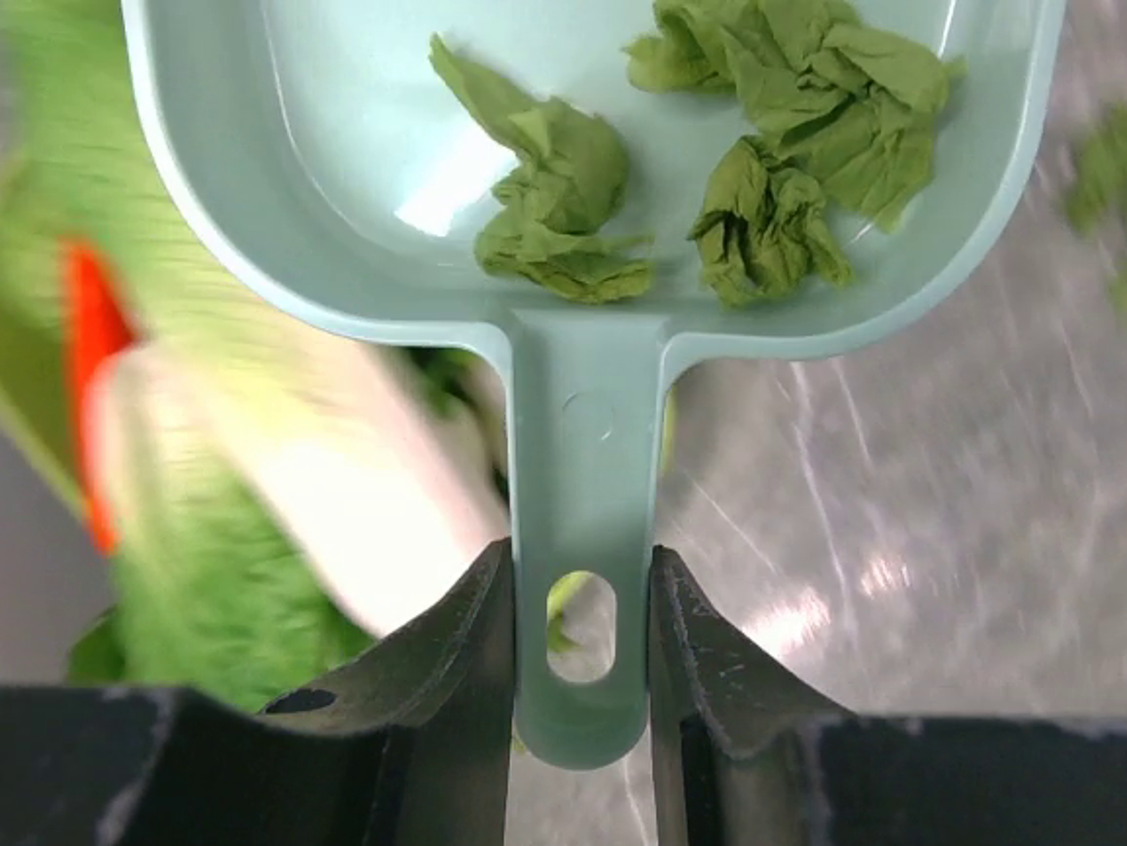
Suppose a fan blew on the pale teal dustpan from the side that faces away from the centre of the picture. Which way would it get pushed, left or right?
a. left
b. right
b. right
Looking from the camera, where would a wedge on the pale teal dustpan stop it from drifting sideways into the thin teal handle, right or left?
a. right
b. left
a. right
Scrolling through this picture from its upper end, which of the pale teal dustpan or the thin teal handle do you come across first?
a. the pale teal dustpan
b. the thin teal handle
a. the pale teal dustpan
